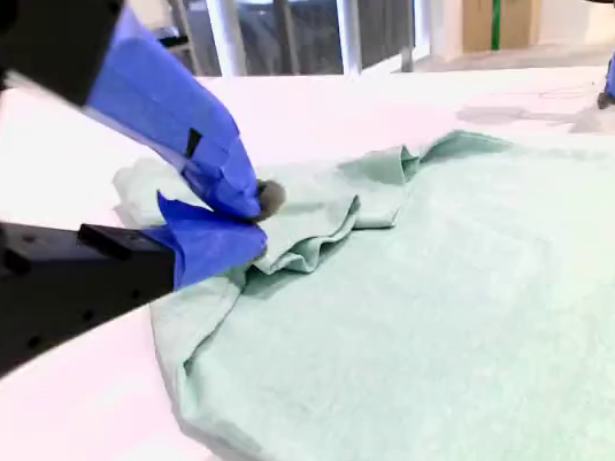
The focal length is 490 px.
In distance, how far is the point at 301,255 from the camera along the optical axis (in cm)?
20.1

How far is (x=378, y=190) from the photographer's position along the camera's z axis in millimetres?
255

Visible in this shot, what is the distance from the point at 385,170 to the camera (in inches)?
10.38

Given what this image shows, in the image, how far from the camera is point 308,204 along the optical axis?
0.808ft

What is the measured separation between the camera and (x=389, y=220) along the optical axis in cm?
22.4

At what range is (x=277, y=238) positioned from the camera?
215mm
